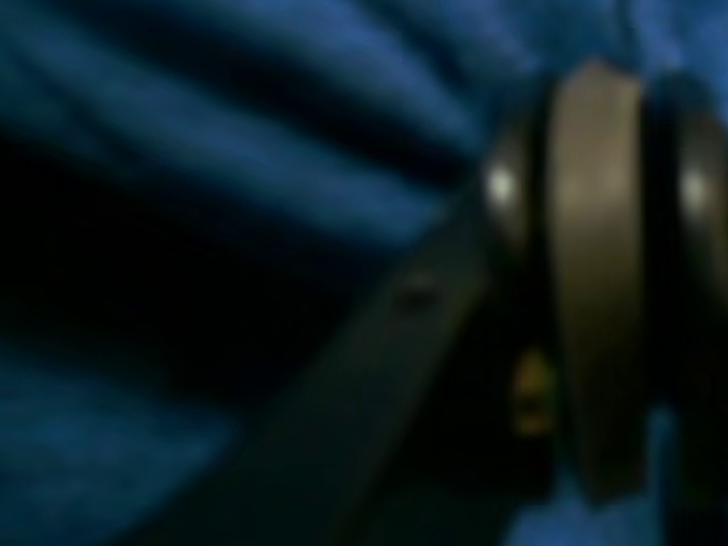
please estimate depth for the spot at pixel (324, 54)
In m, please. 0.124 m
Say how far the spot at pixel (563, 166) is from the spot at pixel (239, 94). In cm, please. 4.9 cm
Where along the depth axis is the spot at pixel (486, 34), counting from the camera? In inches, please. 4.9 in
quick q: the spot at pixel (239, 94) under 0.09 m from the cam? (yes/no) no
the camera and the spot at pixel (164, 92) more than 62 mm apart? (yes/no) yes
